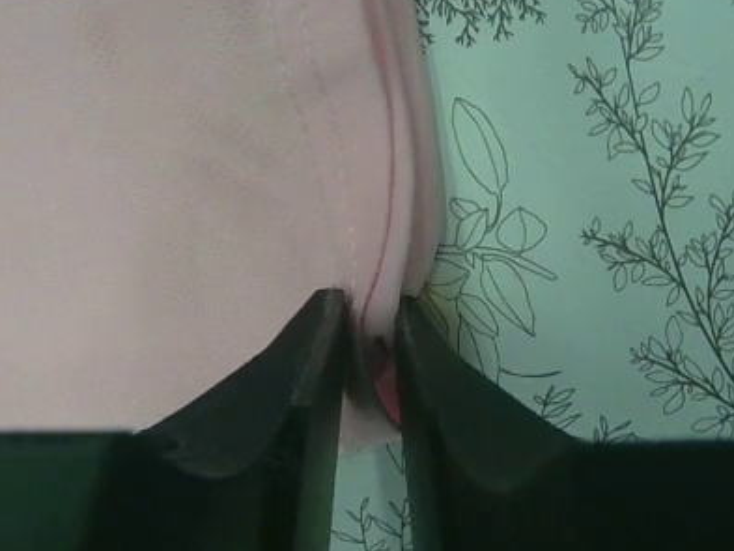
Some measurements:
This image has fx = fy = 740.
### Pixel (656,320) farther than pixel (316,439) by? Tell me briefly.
5.5 cm.

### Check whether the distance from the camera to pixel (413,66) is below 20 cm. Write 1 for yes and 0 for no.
1

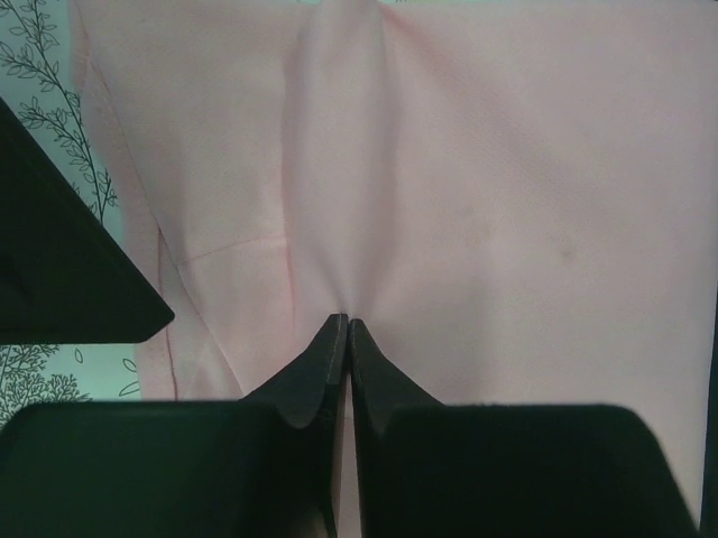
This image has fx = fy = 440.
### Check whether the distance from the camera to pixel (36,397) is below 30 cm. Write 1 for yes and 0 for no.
1

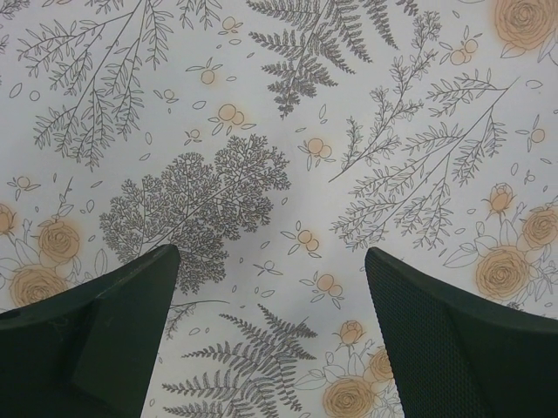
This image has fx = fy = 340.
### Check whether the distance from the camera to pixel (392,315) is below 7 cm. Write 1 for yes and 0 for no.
0

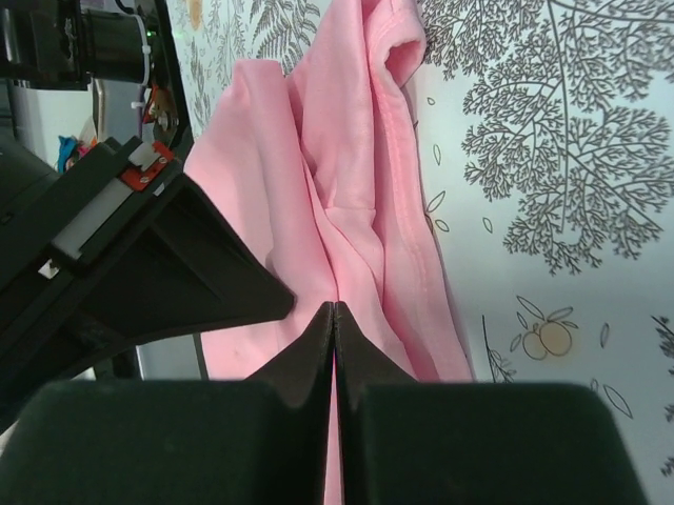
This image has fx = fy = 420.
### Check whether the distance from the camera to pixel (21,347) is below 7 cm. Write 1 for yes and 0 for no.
0

